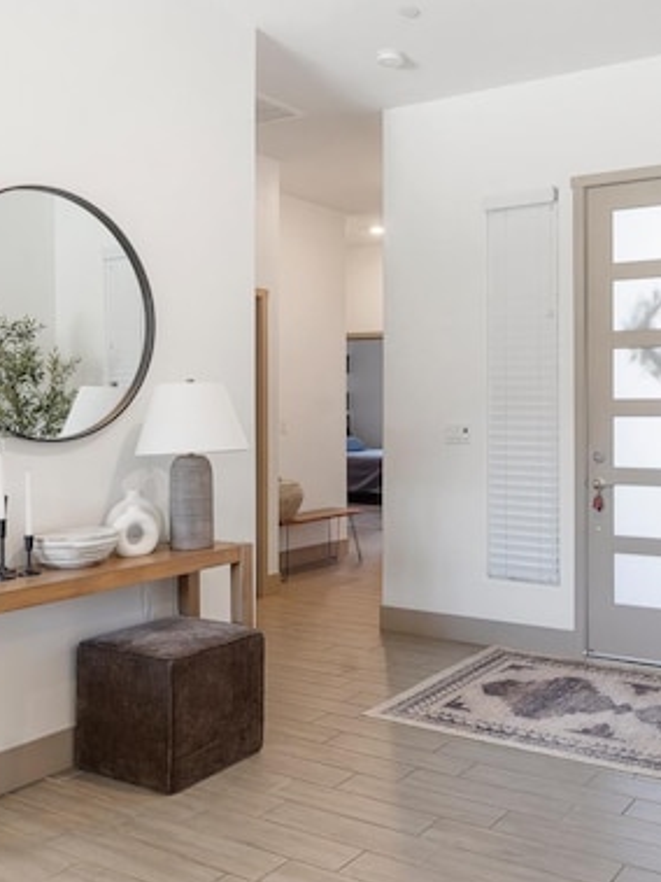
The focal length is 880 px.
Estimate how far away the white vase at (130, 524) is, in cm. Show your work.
Endpoints: (134, 490), (134, 557)
Physical span ≈ 25.0 cm
Apparent span = 557 - 490 = 67 px
Distance from the camera = focal length · physical span / apparent span = 880 · 25.0 / 67 = 328.4 cm
